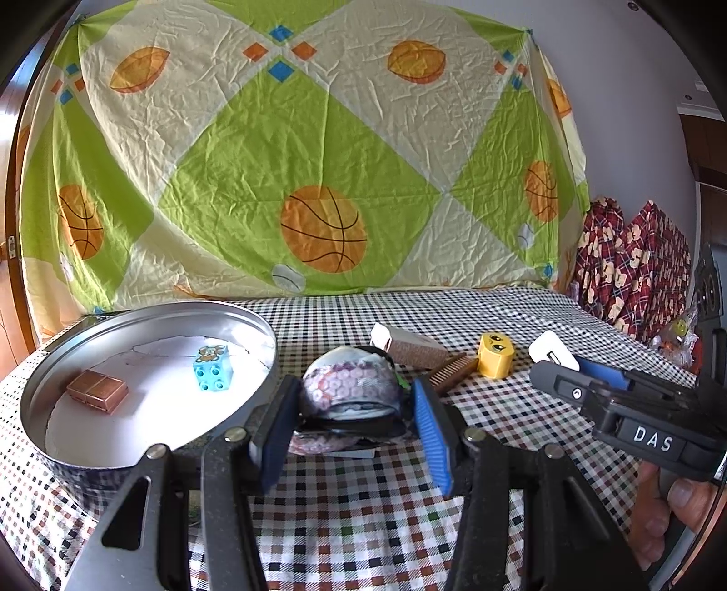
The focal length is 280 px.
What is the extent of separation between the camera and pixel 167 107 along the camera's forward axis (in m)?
0.30

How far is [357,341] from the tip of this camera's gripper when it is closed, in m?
0.23

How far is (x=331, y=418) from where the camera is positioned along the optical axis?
0.332ft

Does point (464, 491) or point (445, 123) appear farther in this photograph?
point (445, 123)

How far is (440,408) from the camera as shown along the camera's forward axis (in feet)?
0.30

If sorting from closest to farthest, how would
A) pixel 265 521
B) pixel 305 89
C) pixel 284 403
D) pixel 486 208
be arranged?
pixel 284 403 → pixel 265 521 → pixel 305 89 → pixel 486 208

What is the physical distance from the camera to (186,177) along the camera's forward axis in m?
0.37

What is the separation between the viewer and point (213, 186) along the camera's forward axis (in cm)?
38.7

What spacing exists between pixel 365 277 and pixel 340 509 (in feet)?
1.41

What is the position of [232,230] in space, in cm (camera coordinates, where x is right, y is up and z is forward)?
(-21.1, 13.7, 43.0)

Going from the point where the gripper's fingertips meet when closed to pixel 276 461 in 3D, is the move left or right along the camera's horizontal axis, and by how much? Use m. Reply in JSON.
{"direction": "left", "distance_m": 0.025}

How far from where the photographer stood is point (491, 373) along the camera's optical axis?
0.28 meters

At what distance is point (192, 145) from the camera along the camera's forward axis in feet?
1.15

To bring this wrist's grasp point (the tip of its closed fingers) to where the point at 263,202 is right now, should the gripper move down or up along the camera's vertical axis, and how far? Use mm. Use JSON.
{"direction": "up", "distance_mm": 216}

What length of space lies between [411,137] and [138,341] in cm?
55.2

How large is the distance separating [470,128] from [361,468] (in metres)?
0.61

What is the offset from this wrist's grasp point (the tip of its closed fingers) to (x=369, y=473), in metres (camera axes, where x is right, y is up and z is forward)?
(0.010, -0.078, 0.039)

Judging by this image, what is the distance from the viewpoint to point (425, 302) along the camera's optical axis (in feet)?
1.69

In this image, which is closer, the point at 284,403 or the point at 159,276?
the point at 284,403

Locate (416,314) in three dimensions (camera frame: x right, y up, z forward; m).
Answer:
(0.101, -0.007, 0.454)

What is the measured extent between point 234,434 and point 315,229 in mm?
427

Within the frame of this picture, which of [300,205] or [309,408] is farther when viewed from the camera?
[300,205]

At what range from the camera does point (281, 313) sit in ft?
1.46

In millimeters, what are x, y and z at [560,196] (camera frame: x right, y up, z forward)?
(560, 314, 560)

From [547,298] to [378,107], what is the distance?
0.53 meters

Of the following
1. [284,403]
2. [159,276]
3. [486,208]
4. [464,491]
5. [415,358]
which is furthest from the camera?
[486,208]

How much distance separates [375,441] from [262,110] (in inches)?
19.50
